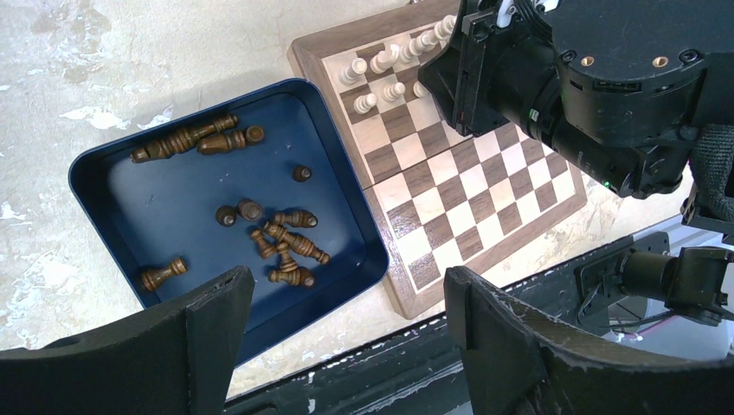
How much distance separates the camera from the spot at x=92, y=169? 10.8 in
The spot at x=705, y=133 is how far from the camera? 6.3 in
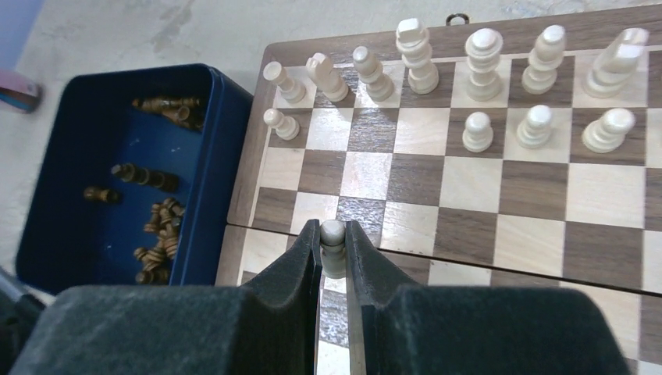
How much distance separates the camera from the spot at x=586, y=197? 6.5 in
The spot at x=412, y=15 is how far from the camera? 9.8 in
